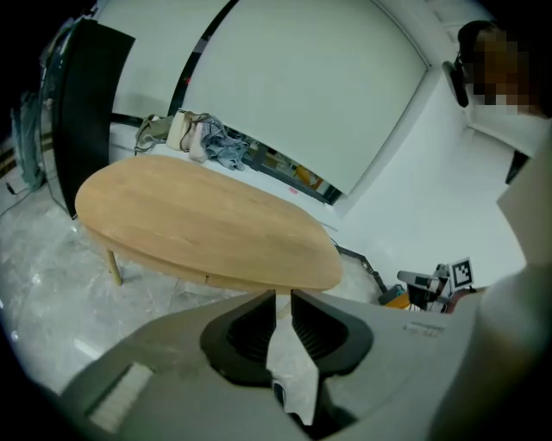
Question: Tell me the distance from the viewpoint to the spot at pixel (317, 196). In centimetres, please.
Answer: 138.7 cm

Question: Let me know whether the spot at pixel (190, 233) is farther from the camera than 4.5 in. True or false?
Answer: True

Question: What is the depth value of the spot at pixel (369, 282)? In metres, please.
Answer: 1.396 m

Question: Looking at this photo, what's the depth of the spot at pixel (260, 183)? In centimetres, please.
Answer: 94.0 cm

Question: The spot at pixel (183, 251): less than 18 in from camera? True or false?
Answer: True

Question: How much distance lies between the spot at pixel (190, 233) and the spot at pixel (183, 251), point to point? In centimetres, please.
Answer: 5.2 cm

